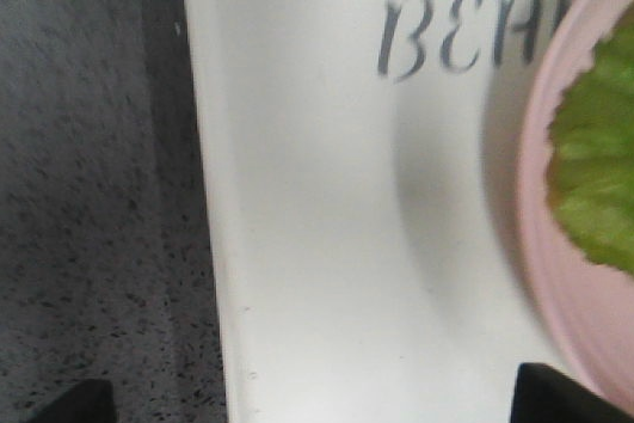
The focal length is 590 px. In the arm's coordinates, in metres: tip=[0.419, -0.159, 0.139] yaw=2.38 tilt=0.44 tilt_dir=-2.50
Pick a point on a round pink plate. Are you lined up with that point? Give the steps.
Round pink plate: pixel (632, 353)
Where the gripper would land: (287, 366)
Gap right in the picture ≈ 0.113 m
Gap up in the picture ≈ 0.005 m
Picture right, in the arm's axes = (cos(yaw), sin(yaw)) = (cos(2.38), sin(2.38)) = (-0.724, 0.690)
Picture up, in the arm's axes = (-sin(yaw), cos(yaw)) = (-0.690, -0.724)
Move = gap right · picture right + gap up · picture up = 0.113 · (-0.724, 0.690) + 0.005 · (-0.690, -0.724) = (-0.085, 0.074) m
Goal = tip + move = (0.419, -0.159) + (-0.085, 0.074) = (0.334, -0.085) m
Distance to move = √((-0.085)² + 0.074²) = 0.113 m
Lined up (within 0.02 m)? 0.113 ≥ 0.02, so no
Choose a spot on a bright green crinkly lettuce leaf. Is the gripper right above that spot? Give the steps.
Bright green crinkly lettuce leaf: pixel (627, 132)
Where the gripper would land: (287, 366)
Gap right in the picture ≈ 0.107 m
Gap up in the picture ≈ 0.076 m
Picture right, in the arm's axes = (cos(yaw), sin(yaw)) = (cos(2.38), sin(2.38)) = (-0.724, 0.690)
Picture up, in the arm's axes = (-sin(yaw), cos(yaw)) = (-0.690, -0.724)
Move = gap right · picture right + gap up · picture up = 0.107 · (-0.724, 0.690) + 0.076 · (-0.690, -0.724) = (-0.130, 0.019) m
Goal = tip + move = (0.419, -0.159) + (-0.130, 0.019) = (0.289, -0.140) m
Distance to move = √((-0.130)² + 0.019²) = 0.131 m
Lined up (within 0.02 m)? 0.131 ≥ 0.02, so no
